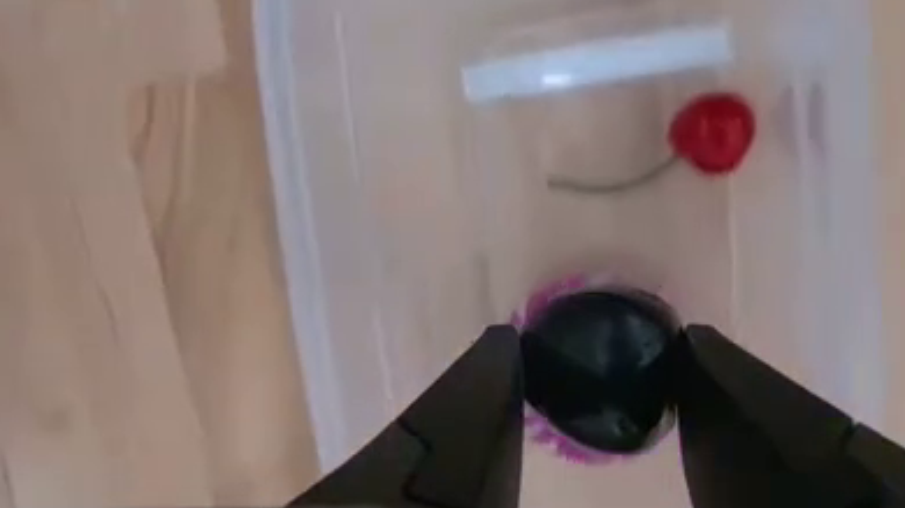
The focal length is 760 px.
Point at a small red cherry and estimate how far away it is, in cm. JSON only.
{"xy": [711, 133], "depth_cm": 20.9}
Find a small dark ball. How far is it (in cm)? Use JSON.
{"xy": [602, 335], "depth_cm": 10.3}
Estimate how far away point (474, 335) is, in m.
0.26
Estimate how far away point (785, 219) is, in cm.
23.0
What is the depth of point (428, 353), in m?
0.26
